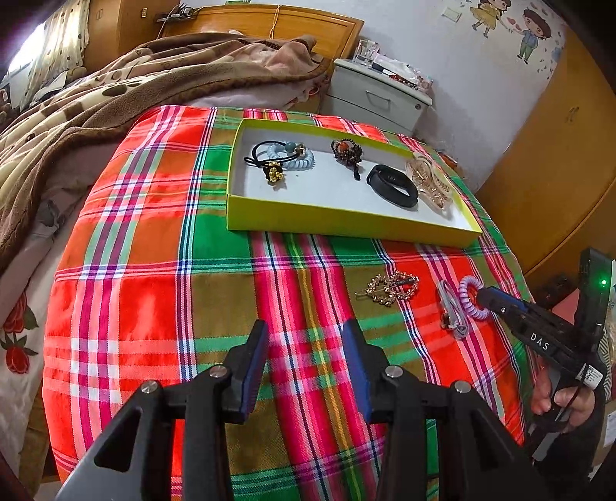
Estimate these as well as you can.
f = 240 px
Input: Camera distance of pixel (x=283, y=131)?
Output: 9.9 inches
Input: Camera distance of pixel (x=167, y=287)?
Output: 5.4 inches
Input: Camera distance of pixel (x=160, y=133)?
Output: 8.9 inches
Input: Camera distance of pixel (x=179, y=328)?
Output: 4.9 inches
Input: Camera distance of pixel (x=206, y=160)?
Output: 8.6 inches
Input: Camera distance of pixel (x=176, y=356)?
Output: 4.6 inches
